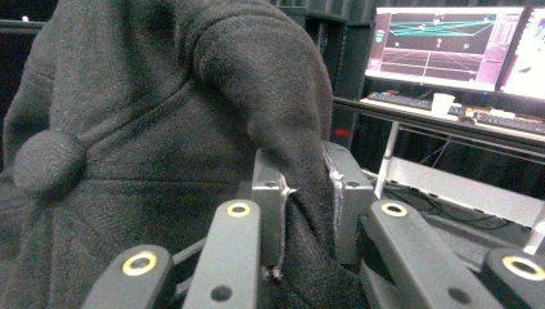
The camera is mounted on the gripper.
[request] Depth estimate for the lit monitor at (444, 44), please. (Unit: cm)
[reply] Approx. 132.7 centimetres
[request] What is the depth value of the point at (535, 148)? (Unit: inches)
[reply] Approx. 33.2 inches
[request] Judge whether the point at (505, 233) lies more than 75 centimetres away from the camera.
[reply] Yep
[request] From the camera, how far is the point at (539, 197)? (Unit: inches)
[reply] Approx. 57.4 inches
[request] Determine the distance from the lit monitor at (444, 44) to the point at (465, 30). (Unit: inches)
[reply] Approx. 3.8 inches
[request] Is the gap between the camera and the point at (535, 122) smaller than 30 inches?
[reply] Nope
